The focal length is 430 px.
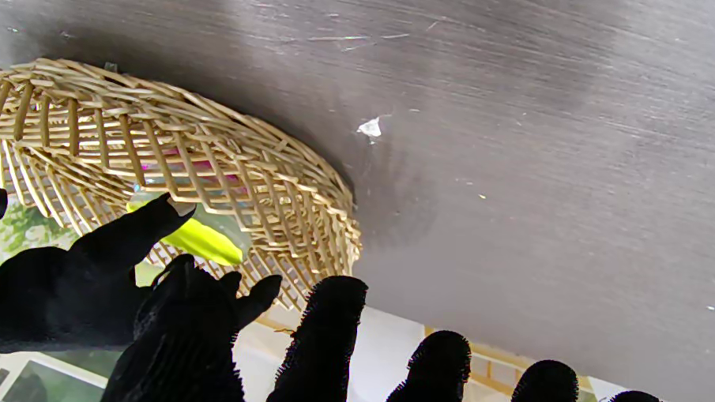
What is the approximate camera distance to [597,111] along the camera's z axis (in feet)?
0.581

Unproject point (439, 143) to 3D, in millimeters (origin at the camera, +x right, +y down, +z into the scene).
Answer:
(44, -30, 230)

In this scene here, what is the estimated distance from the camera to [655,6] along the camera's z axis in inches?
5.36

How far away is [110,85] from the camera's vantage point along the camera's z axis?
0.260 meters

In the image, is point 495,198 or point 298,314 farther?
point 298,314

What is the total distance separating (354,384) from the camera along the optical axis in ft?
1.793

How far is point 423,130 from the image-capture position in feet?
0.743

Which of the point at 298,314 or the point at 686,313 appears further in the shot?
the point at 298,314

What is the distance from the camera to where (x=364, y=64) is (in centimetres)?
20.2

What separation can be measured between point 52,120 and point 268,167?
0.383 ft

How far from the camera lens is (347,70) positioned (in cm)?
20.8

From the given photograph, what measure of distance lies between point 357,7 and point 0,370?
706 millimetres

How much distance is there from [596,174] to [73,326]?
28.9 centimetres

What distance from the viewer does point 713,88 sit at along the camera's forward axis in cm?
15.2

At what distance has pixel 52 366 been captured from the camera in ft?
1.897

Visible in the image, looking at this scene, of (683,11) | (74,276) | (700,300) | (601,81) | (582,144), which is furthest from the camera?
(700,300)

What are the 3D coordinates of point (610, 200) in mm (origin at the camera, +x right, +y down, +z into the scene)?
(131, 0, 221)

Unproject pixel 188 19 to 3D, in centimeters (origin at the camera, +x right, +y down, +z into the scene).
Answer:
(-8.1, -8.7, 21.8)

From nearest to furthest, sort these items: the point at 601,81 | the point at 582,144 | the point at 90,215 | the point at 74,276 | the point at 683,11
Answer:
1. the point at 683,11
2. the point at 601,81
3. the point at 582,144
4. the point at 74,276
5. the point at 90,215

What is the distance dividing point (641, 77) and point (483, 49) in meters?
0.058

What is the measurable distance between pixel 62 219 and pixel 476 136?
0.365m

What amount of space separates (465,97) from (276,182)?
0.111m

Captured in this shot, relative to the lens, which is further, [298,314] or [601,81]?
[298,314]
